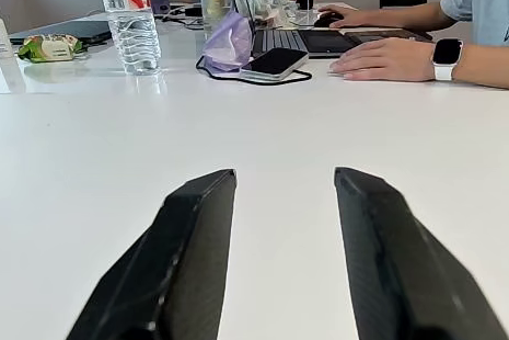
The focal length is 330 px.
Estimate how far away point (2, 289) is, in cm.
19.4
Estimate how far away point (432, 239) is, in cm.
6.4
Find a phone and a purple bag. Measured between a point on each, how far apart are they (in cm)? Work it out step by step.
Phone: at (275, 65), depth ≈ 58.3 cm
Purple bag: at (229, 46), depth ≈ 56.9 cm
Offset across the image ≈ 8.3 cm
Depth offset = 58.3 − 56.9 = 1.4 cm
Total distance = √(offset across the image² + depth offset²) = √(8.3² + 1.4²) = 8.4 cm
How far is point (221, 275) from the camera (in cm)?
8.6
